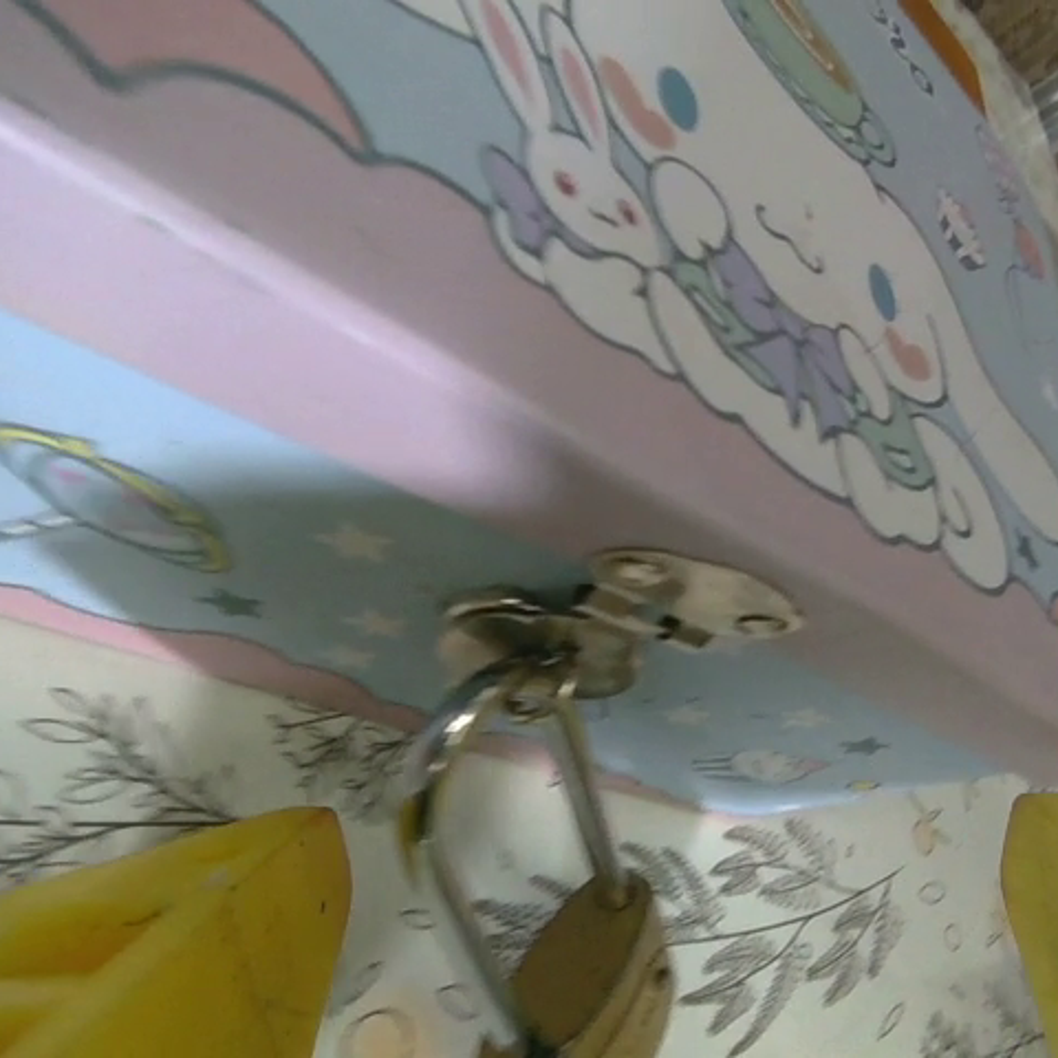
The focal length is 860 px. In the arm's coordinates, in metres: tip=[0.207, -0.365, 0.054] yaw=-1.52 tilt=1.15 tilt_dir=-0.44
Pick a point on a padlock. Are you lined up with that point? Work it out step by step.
Padlock: pixel (589, 992)
Going straight down, the gripper lands at: (584, 858)
Offset right in the image ≈ 0.005 m
Offset up in the image ≈ -0.015 m
Image right, in the arm's axes = (cos(yaw), sin(yaw)) = (cos(-1.52), sin(-1.52)) = (0.051, -0.999)
Image up, in the arm's axes = (-sin(yaw), cos(yaw)) = (0.999, 0.051)
Move = offset right · image right + offset up · image up = 0.005 · (0.051, -0.999) + (-0.015) · (0.999, 0.051) = (-0.015, -0.006) m
Goal = tip + move = (0.207, -0.365) + (-0.015, -0.006) = (0.192, -0.371) m
Distance to move = √((-0.015)² + (-0.006)²) = 0.016 m
Lined up (within 0.02 m)? 0.016 < 0.02, so yes
